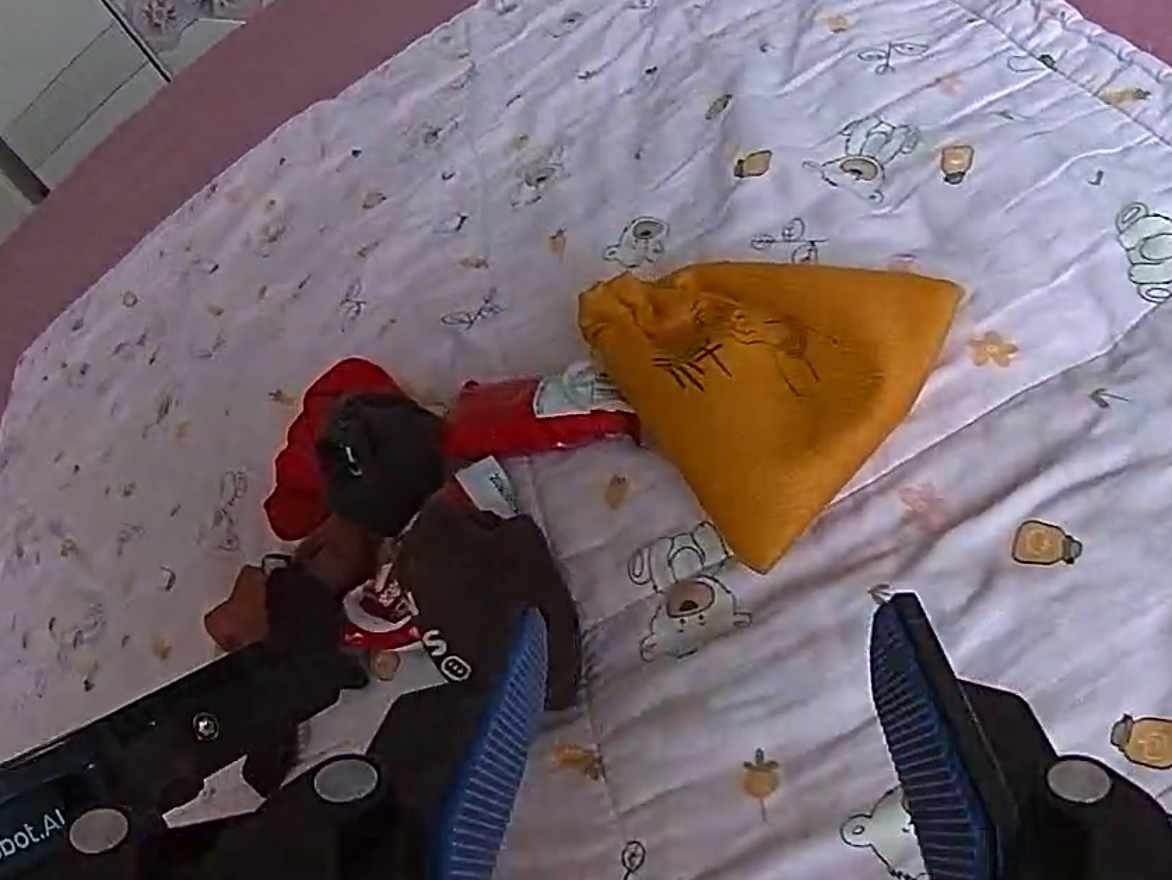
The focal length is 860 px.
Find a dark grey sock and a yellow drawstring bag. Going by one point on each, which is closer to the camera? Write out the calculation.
Dark grey sock: pixel (381, 460), depth ≈ 36.0 cm
Yellow drawstring bag: pixel (779, 374), depth ≈ 31.1 cm
Compare the depths: 31.1 < 36.0
Closer: yellow drawstring bag
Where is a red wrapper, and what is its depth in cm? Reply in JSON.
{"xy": [520, 430], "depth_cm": 36.9}
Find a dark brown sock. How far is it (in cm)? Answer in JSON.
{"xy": [486, 577], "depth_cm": 31.7}
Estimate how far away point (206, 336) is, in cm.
60.7
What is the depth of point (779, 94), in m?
0.447
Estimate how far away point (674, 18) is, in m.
0.560
